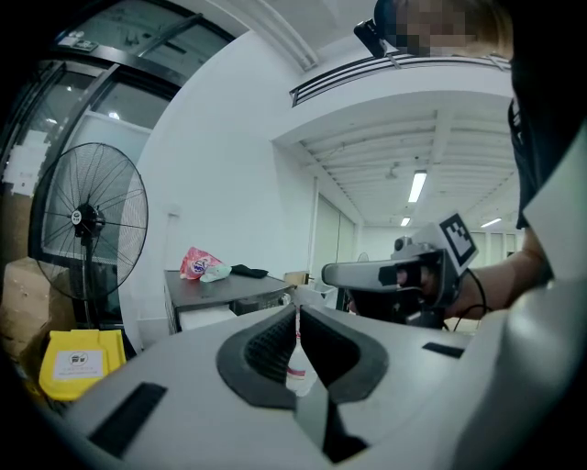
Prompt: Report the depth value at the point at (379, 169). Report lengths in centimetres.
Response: 221.3 centimetres

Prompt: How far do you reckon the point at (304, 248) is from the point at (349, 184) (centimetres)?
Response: 193.4 centimetres

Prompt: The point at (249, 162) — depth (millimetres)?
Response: 1375 millimetres

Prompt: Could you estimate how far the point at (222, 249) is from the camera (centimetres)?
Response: 118.3 centimetres

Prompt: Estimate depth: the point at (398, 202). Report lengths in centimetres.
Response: 324.3 centimetres

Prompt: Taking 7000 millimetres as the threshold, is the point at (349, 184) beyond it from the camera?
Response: nope

